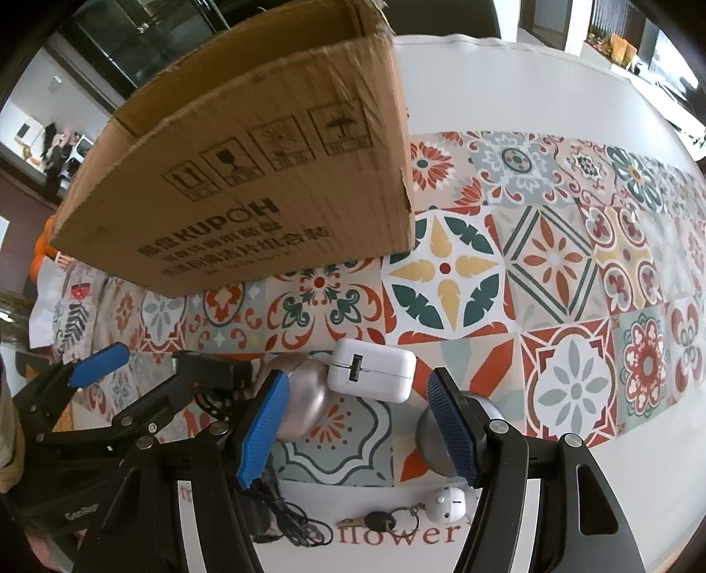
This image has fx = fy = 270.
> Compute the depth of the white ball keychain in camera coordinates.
About 124 mm
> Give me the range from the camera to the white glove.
White glove not found
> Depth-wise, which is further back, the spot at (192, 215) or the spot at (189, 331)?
The spot at (189, 331)
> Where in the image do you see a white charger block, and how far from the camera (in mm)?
(374, 367), 133 mm
